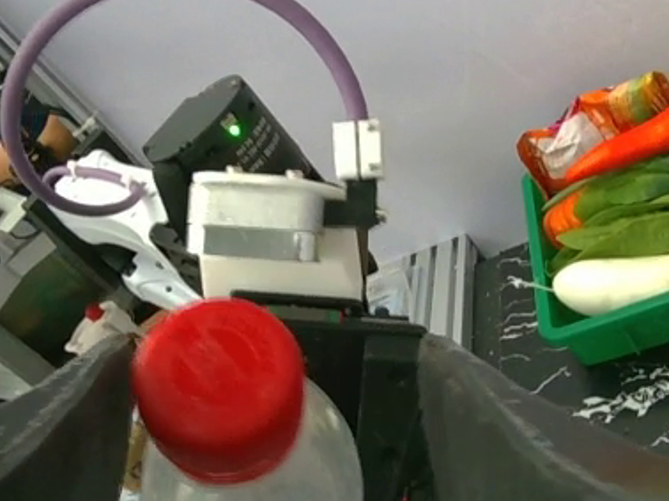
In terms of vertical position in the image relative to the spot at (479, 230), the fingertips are further down.
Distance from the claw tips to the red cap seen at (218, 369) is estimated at 1.1 in.
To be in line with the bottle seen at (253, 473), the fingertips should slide 0.2 in left.
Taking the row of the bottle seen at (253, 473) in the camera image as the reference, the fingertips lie above it.
